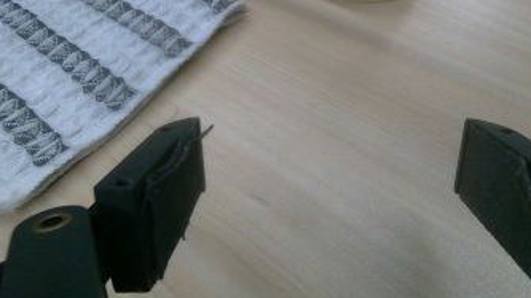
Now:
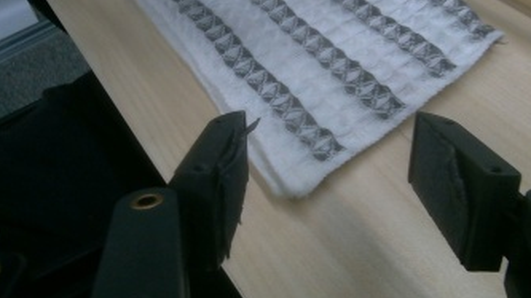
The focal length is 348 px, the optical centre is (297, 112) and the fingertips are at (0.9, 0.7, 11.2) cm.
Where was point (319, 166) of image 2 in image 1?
[37, 172]
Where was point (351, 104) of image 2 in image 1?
[86, 103]
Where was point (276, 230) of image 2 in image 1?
out of view
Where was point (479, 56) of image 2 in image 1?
[214, 29]
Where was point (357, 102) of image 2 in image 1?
[92, 100]
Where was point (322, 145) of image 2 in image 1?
[46, 150]
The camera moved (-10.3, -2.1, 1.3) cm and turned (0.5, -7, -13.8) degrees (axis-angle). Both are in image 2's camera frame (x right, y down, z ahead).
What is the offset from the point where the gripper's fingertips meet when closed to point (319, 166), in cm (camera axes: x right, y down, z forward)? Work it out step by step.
In image 1: (37, 172)
Lens distortion: small
Corrected for the turn = (37, 172) rotated by (-0.5, 7, 13.8) degrees = (91, 116)
Shift in x = 91 - 319 = -228 px
Pixels from centre = 91 - 297 = -206 px
Depth = (focal length × move right - pixels from centre × move ahead) / shift = (348 × (-10.3) - (-206) × 1.3) / (-228) = (-3584.4 - (-267.8)) / (-228) = -3316.6 / (-228) = 14.5 cm
Right of the camera = (x - centre x) × depth / focal length = (319 - 297) × 14.5 / 348 = 0.9 cm
Down from the camera = (y - centre y) × depth / focal length = (166 - 112) × 14.5 / 348 = 2.2 cm
Offset = (right, down, depth) - fingertips = (0.9, 2.2, 14.5) - (0.9, 0.7, 11.2) = (0.0, 1.5, 3.3) cm
Is that point where the fingertips would close? no
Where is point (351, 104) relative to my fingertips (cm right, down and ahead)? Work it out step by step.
In image 1: (86, 103)
Lens distortion: small
Corrected for the turn = (86, 103) rotated by (-0.5, 7, 13.8) degrees = (147, 64)
Shift in x = 147 - 351 = -204 px
Pixels from centre = 147 - 297 = -150 px
Depth = (focal length × move right - pixels from centre × move ahead) / shift = (348 × (-10.3) - (-150) × 1.3) / (-204) = (-3584.4 - (-195)) / (-204) = -3389.4 / (-204) = 16.6 cm
Right of the camera = (x - centre x) × depth / focal length = (351 - 297) × 16.6 / 348 = 2.6 cm
Down from the camera = (y - centre y) × depth / focal length = (104 - 112) × 16.6 / 348 = -0.4 cm
Offset = (right, down, depth) - fingertips = (2.6, -0.4, 16.6) - (0.9, 0.7, 11.2) = (1.7, -1.1, 5.4) cm
Is that point where the fingertips would close? no
